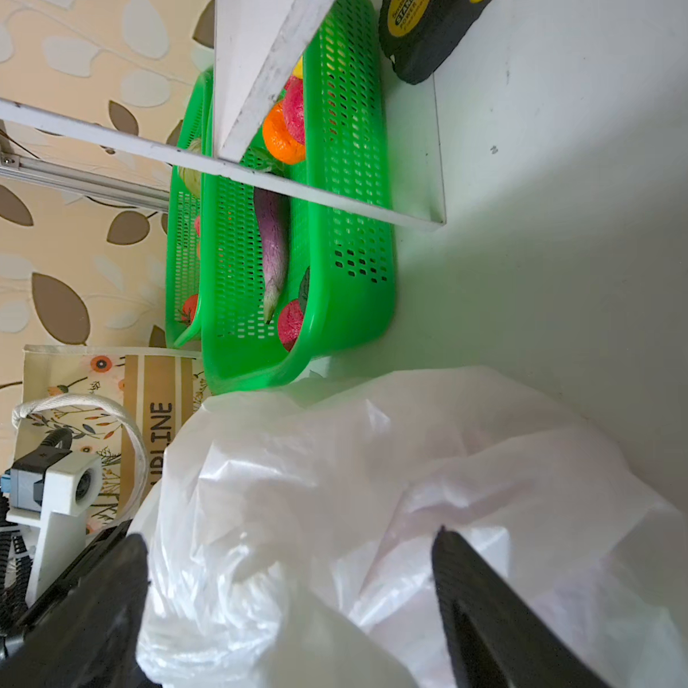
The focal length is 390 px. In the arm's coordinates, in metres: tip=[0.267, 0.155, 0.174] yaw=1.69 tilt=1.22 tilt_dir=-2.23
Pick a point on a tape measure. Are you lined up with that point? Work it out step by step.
Tape measure: at (421, 27)
Going straight down, the gripper lands at: (623, 501)
Offset right in the image: about -0.045 m
Offset up in the image: about 0.273 m
Image right, in the arm's axes = (cos(yaw), sin(yaw)) = (cos(1.69), sin(1.69)) = (-0.119, 0.993)
Image up, in the arm's axes = (-sin(yaw), cos(yaw)) = (-0.993, -0.119)
Move = offset right * image right + offset up * image up = -0.045 * (-0.119, 0.993) + 0.273 * (-0.993, -0.119) = (-0.266, -0.077) m
Goal = tip + move = (0.267, 0.155) + (-0.266, -0.077) = (0.001, 0.078) m
Distance to move = sqrt((-0.266)^2 + (-0.077)^2) = 0.277 m
Lined up (within 0.02 m)? 0.277 >= 0.02, so no
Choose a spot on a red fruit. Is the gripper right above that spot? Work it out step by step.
Red fruit: at (291, 316)
Going straight down, the gripper lands at: (623, 501)
Offset right in the image: about -0.198 m
Offset up in the image: about 0.124 m
Image right, in the arm's axes = (cos(yaw), sin(yaw)) = (cos(1.69), sin(1.69)) = (-0.119, 0.993)
Image up, in the arm's axes = (-sin(yaw), cos(yaw)) = (-0.993, -0.119)
Move = offset right * image right + offset up * image up = -0.198 * (-0.119, 0.993) + 0.124 * (-0.993, -0.119) = (-0.100, -0.211) m
Goal = tip + move = (0.267, 0.155) + (-0.100, -0.211) = (0.167, -0.056) m
Distance to move = sqrt((-0.100)^2 + (-0.211)^2) = 0.233 m
Lined up (within 0.02 m)? 0.233 >= 0.02, so no
